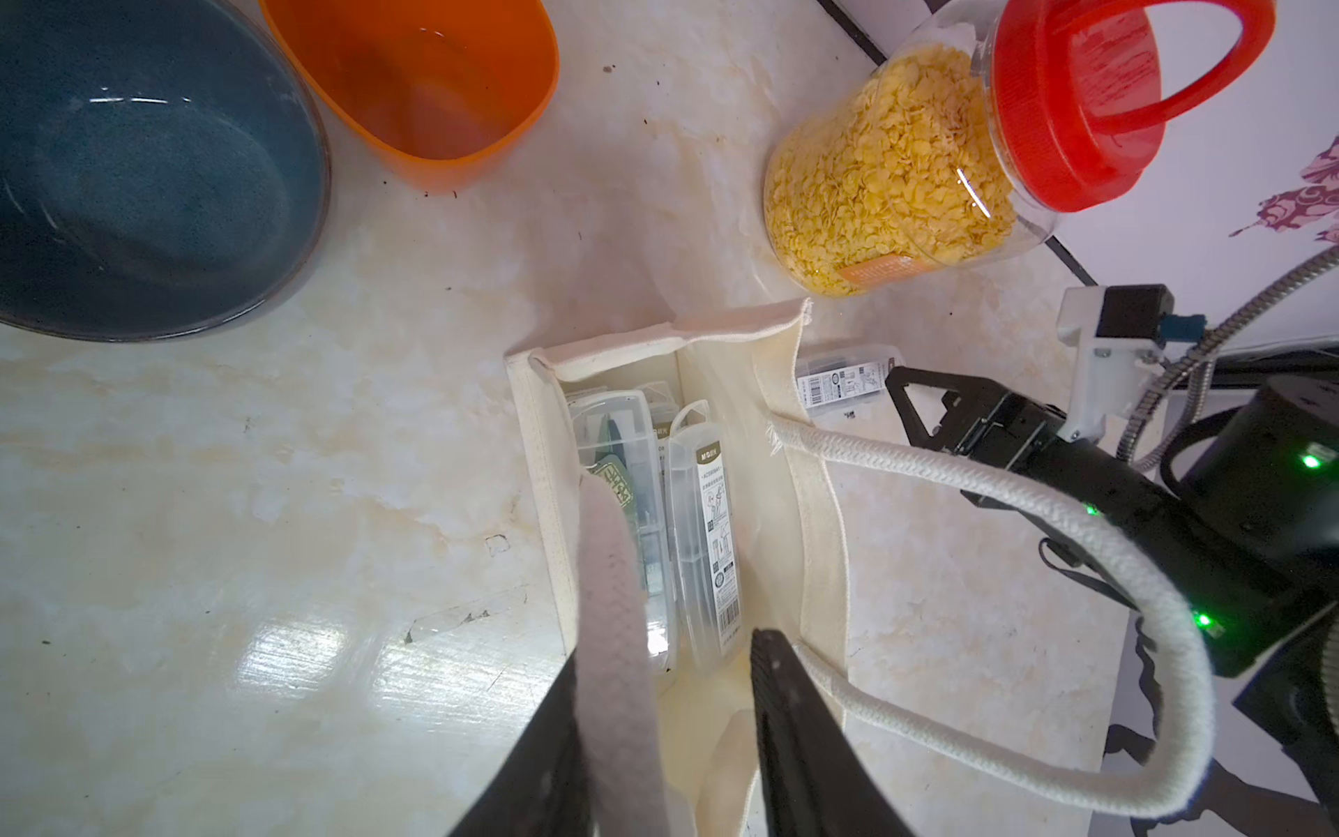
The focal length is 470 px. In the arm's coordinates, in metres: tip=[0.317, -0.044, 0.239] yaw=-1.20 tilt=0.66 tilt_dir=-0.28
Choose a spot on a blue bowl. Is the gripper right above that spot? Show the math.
Blue bowl: pixel (164, 152)
Going straight down, the gripper lands at: (522, 501)
Error right in the picture ≈ -0.169 m
Error up in the picture ≈ 0.168 m
Picture right, in the arm's axes = (cos(yaw), sin(yaw)) = (cos(-1.20), sin(-1.20)) = (0.362, -0.932)
Picture up, in the arm's axes = (-sin(yaw), cos(yaw)) = (0.932, 0.362)
Move = error right × picture right + error up × picture up = -0.169 × (0.362, -0.932) + 0.168 × (0.932, 0.362) = (0.095, 0.218) m
New position = tip + move = (0.317, -0.044) + (0.095, 0.218) = (0.412, 0.174) m
Length of the move = √(0.095² + 0.218²) = 0.238 m
Lined up (within 0.02 m)? 0.238 ≥ 0.02, so no
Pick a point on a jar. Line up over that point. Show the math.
Jar: pixel (1006, 123)
Going straight down, the gripper lands at: (522, 501)
Error right in the picture ≈ 0.194 m
Error up in the picture ≈ 0.179 m
Picture right, in the arm's axes = (cos(yaw), sin(yaw)) = (cos(-1.20), sin(-1.20)) = (0.362, -0.932)
Picture up, in the arm's axes = (-sin(yaw), cos(yaw)) = (0.932, 0.362)
Move = error right × picture right + error up × picture up = 0.194 × (0.362, -0.932) + 0.179 × (0.932, 0.362) = (0.237, -0.116) m
New position = tip + move = (0.317, -0.044) + (0.237, -0.116) = (0.554, -0.160) m
Length of the move = √(0.237² + (-0.116)²) = 0.264 m
Lined up before moving (within 0.02 m)? 0.264 ≥ 0.02, so no
